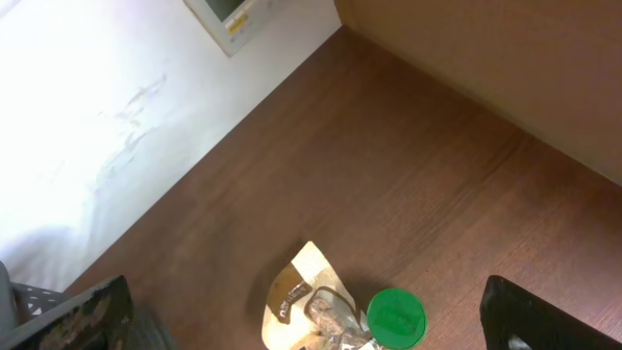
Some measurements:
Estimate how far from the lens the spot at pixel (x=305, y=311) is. ~45.7 cm.
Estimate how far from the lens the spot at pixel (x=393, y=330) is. ~37.6 cm.
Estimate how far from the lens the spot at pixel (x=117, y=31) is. ~44.0 cm.
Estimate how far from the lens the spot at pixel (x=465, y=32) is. ~44.7 cm.
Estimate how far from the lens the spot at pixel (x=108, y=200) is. ~60.4 cm.
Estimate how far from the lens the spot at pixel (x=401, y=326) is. ~37.5 cm.
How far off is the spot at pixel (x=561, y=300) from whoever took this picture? ~40.4 cm.
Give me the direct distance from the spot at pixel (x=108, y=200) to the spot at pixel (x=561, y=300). ~70.0 cm.
